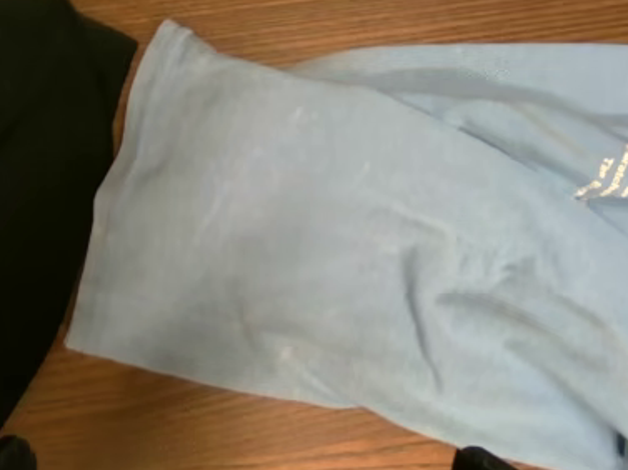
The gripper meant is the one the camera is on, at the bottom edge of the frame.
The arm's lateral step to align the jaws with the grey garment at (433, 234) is 0.11 m to the right.
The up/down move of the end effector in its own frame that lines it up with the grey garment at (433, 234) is 0.04 m down.
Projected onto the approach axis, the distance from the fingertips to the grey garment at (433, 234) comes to 0.22 m.
